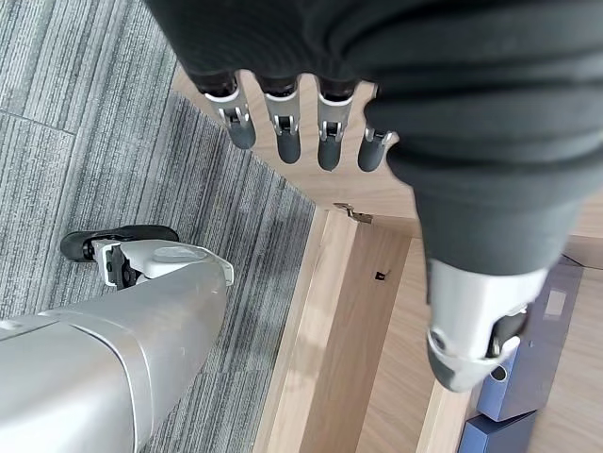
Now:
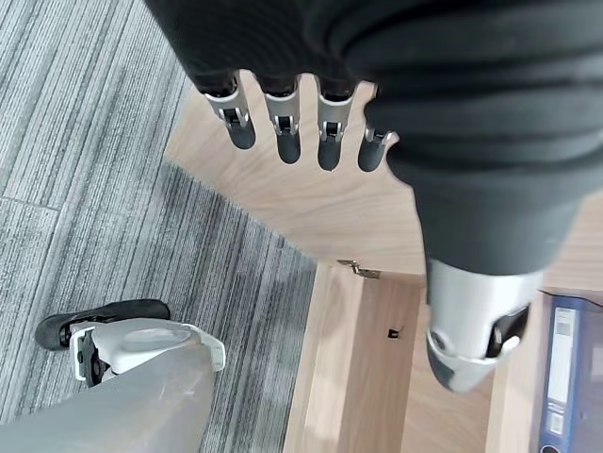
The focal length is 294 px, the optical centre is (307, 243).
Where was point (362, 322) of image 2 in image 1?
[352, 263]
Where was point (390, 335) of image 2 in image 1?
[377, 277]
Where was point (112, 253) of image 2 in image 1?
[125, 180]
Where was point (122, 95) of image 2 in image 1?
[130, 20]
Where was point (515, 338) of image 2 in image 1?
on the gripper
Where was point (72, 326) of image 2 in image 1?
[93, 242]
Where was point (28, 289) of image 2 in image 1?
[51, 206]
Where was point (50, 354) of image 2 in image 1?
[74, 265]
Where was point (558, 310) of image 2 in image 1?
hidden
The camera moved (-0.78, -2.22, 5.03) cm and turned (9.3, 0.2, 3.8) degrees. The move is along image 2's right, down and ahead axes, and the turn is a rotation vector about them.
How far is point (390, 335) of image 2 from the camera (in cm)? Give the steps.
Match in image 1: (377, 277)
Lens distortion: small
With the camera's turn undone = (377, 277) rotated by (-9.3, -0.2, -3.8) degrees = (382, 322)
Shift in y = 322 - 335 = -13 px
Pixels from centre = 322 - 243 = 79 px
Depth = (focal length * move down - pixels from centre * move ahead) / shift = (294 * (-2.22) - 79 * 5.03) / (-13) = (-652.68 - 397.37) / (-13) = -1050.05 / (-13) = 80.8 cm
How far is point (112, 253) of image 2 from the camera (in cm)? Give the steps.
Match in image 1: (125, 180)
Lens distortion: small
With the camera's turn undone = (125, 180) rotated by (-9.3, -0.2, -3.8) degrees = (125, 240)
Shift in x = 125 - 112 = 13 px
Pixels from centre = 125 - 307 = -182 px
Depth = (focal length * move right - pixels from centre * move ahead) / shift = (294 * (-0.78) - (-182) * 5.03) / 13 = (-229.32 - (-915.46)) / 13 = 686.14 / 13 = 52.8 cm
